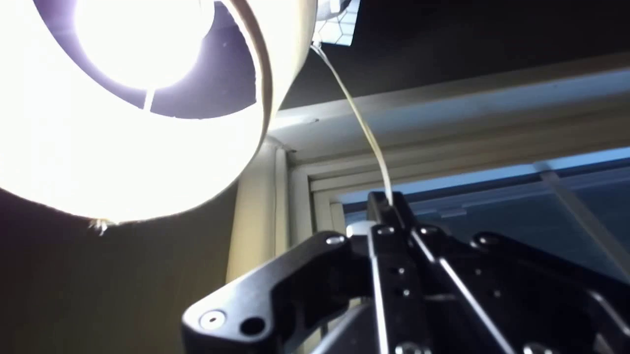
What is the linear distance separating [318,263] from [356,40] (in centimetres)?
39.5

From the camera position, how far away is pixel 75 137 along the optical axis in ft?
0.642

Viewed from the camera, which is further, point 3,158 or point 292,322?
point 3,158

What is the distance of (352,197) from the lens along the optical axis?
43.4cm

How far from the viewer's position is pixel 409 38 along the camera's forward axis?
17.83 inches

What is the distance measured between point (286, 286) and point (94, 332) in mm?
284

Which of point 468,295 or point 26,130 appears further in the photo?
point 26,130

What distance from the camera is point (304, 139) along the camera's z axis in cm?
44.5

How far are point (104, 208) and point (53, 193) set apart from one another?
0.023 metres

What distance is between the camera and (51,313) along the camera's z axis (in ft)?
1.042

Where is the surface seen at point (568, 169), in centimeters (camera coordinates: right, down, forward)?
(30.0, -1.1, 43.3)

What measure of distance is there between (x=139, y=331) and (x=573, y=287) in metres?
0.305

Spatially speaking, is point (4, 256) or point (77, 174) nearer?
point (77, 174)

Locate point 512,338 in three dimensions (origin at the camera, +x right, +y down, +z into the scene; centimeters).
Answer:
(3.9, 3.2, 7.2)

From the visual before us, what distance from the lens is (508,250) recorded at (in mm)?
114

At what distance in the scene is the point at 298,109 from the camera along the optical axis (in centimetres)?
47.4

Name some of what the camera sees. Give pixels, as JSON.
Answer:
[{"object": "thin white cord", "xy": [362, 123]}]

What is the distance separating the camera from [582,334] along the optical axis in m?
0.095
